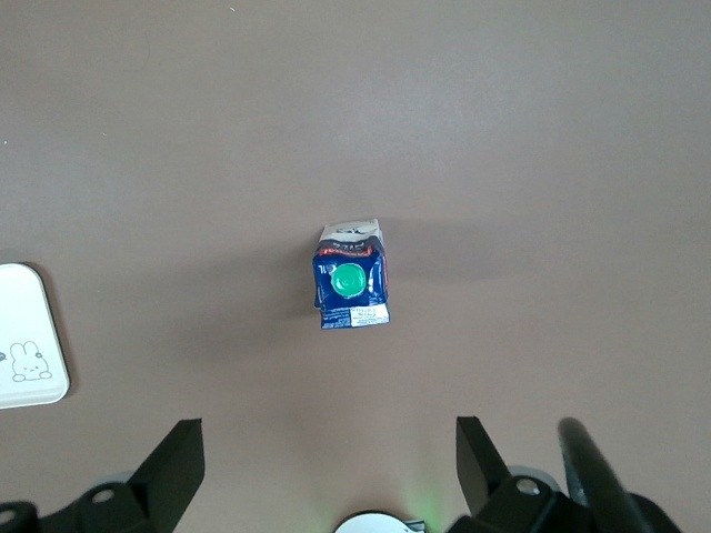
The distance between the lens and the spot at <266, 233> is 60.8 centimetres.
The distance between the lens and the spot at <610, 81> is 56.4 centimetres.
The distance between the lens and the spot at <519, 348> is 64.4 centimetres.
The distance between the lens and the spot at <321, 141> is 58.1 centimetres.
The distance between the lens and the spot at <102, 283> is 62.3 centimetres.
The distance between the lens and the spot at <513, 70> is 56.2 centimetres.
